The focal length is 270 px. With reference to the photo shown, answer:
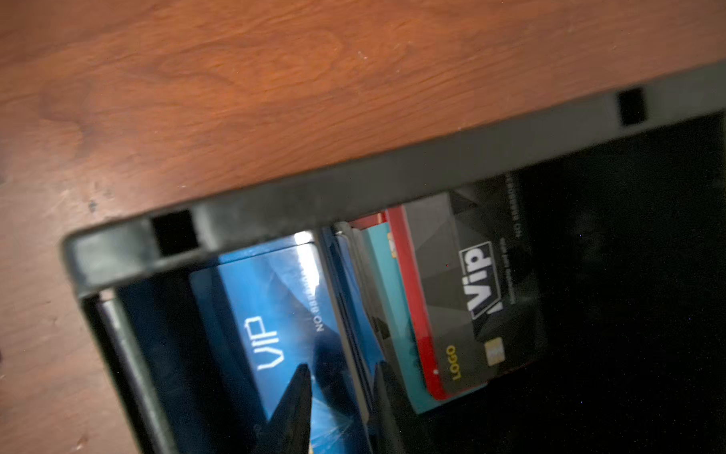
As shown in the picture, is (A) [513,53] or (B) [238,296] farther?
(A) [513,53]

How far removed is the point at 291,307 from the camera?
0.349 ft

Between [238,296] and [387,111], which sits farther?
[387,111]

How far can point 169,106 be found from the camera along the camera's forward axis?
0.108 metres

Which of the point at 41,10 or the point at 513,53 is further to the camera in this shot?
the point at 513,53

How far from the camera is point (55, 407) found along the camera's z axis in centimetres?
11.0

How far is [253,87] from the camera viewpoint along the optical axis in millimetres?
114

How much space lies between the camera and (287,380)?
0.108 m

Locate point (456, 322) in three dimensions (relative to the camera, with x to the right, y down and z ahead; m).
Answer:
(0.040, 0.039, 0.119)

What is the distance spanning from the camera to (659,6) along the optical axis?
15.1 centimetres

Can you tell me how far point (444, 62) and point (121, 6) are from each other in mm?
137

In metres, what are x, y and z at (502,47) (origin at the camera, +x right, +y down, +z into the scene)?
(0.068, -0.082, 0.136)

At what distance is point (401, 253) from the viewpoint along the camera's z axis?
113mm

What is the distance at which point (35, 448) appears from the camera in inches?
4.35

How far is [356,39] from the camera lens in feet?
0.397

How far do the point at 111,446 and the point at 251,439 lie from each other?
7.0cm

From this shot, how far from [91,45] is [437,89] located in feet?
0.478

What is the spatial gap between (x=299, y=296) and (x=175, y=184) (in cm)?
6.9

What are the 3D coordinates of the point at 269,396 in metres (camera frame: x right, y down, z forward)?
(-0.039, 0.064, 0.108)

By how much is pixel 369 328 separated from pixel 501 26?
0.147 m

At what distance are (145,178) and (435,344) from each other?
140mm
